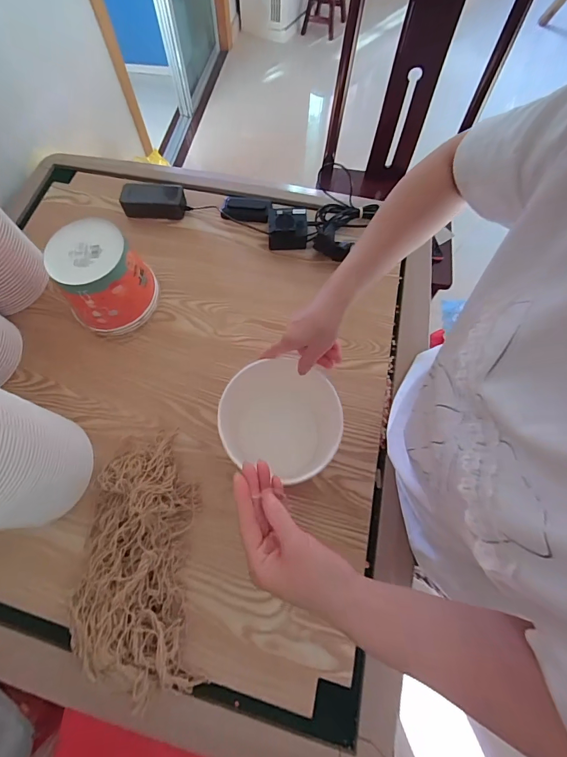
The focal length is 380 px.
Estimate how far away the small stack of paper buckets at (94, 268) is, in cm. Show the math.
Opposite edges: (61, 227), (139, 326)
True span ≈ 22.1 cm
Span in pixels = √((139 - 61)² + (326 - 227)²) = 126 px
Depth = focal length × true span / span in pixels = 380 × 22.1 / 126 = 66.7 cm
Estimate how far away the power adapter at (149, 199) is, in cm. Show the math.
Opposite edges: (119, 199), (187, 203)
True span ≈ 14.5 cm
Span in pixels = √((187 - 119)² + (203 - 199)²) = 68 px
Depth = focal length × true span / span in pixels = 380 × 14.5 / 68 = 81.0 cm
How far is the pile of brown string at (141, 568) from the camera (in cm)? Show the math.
Opposite edges: (148, 442), (141, 701)
True span ≈ 36.2 cm
Span in pixels = √((148 - 141)² + (701 - 442)²) = 259 px
Depth = focal length × true span / span in pixels = 380 × 36.2 / 259 = 53.1 cm
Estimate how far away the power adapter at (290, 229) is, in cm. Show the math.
Opposite edges: (287, 208), (287, 250)
True span ≈ 8.6 cm
Span in pixels = 250 - 208 = 42 px
Depth = focal length × true span / span in pixels = 380 × 8.6 / 42 = 77.8 cm
